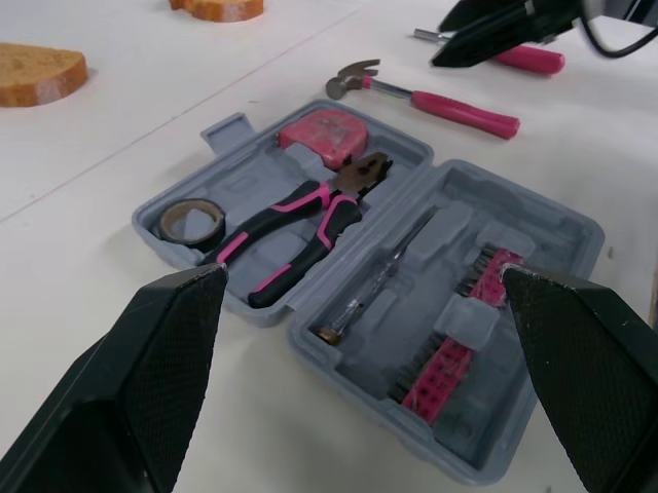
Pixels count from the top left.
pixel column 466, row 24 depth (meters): 0.320
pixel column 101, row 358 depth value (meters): 0.061
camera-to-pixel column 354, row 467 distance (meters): 0.184
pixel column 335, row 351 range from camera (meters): 0.206
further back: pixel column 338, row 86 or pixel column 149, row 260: pixel column 338, row 86
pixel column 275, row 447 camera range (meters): 0.189
